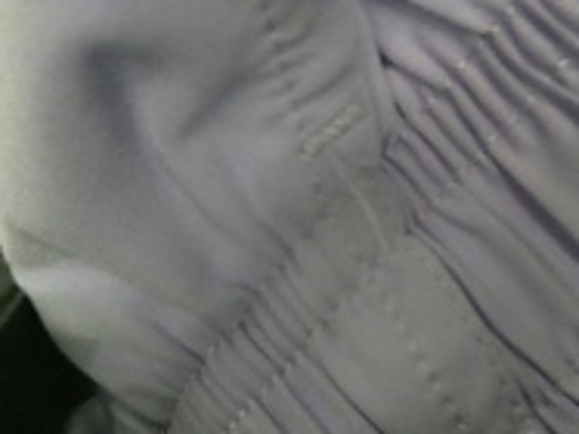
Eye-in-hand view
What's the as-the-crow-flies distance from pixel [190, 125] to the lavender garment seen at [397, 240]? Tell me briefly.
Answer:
Looks like 25 mm.
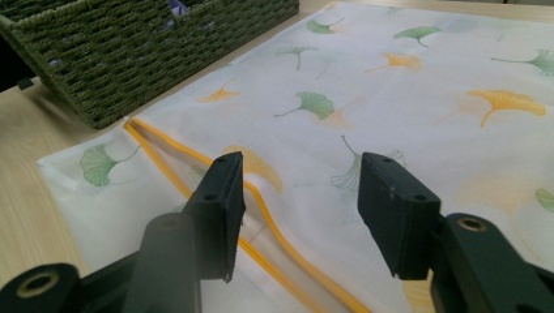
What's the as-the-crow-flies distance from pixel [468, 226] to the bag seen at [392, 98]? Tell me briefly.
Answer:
Looks like 234 mm.
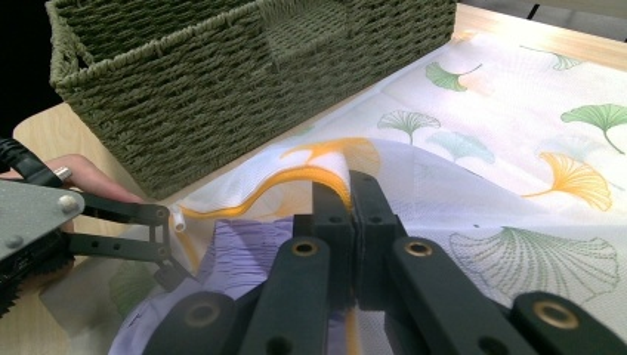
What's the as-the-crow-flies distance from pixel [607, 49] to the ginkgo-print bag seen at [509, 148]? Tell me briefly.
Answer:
Looks like 181 mm.
